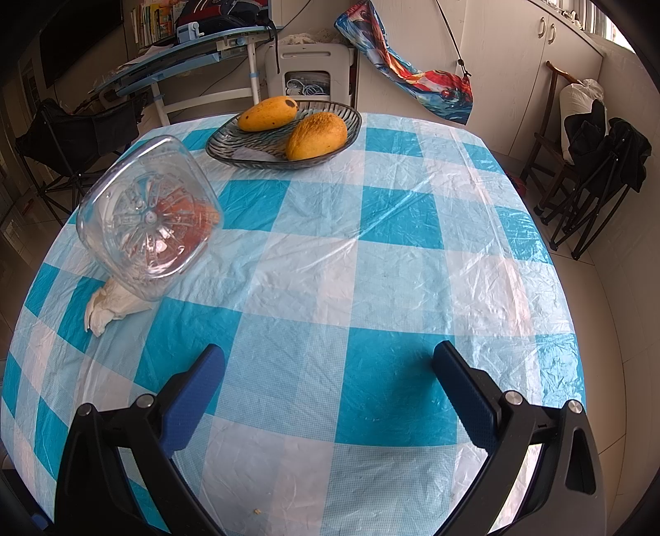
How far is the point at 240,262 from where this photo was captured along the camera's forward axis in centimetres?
14.2

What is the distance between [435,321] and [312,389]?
69 millimetres

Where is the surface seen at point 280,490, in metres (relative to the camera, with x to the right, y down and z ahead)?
(-0.021, 0.089, 0.076)

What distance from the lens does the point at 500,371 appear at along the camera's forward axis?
0.330 ft

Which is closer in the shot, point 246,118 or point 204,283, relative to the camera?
point 204,283

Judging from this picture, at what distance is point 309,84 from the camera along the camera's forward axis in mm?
852

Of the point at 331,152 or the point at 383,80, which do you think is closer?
the point at 331,152

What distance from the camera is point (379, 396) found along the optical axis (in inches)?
3.98

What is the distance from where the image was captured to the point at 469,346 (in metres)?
0.110

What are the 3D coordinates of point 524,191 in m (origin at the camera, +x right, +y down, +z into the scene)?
(0.934, -0.412, 0.899)

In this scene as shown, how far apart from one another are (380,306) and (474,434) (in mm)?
77

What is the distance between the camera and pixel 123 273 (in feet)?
0.245

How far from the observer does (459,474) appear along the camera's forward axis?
75mm

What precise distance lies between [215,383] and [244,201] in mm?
129

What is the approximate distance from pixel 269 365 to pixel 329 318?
0.037m

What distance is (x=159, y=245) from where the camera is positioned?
0.084 metres

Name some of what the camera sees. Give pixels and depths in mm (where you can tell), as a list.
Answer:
- tissue (109,307)
- white cabinet (307,74): 811 mm
- bottle (151,215): 78 mm
- glass dish (231,146)

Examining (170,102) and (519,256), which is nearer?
(519,256)
